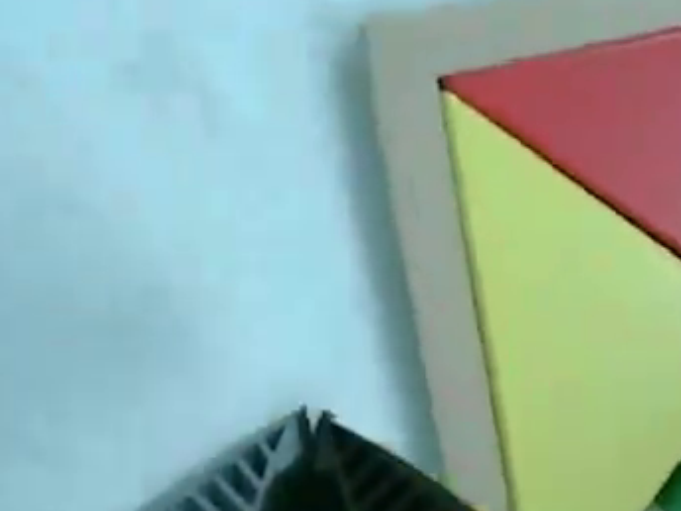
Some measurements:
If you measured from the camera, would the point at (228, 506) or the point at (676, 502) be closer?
The point at (228, 506)
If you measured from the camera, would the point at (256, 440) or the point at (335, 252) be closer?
The point at (256, 440)
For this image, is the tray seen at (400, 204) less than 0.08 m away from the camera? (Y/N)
N
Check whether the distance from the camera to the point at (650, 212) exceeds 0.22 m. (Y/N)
N
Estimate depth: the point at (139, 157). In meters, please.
0.137 m
